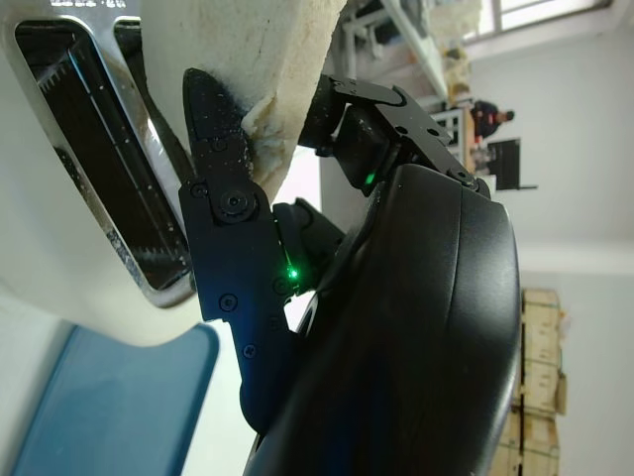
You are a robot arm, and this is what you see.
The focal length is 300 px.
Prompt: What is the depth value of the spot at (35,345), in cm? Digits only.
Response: 23

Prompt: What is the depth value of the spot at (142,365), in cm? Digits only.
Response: 30

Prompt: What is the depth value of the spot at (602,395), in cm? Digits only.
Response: 242

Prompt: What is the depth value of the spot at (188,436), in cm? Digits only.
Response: 34

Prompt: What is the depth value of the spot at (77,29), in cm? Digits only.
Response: 12

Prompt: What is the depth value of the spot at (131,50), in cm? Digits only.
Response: 14

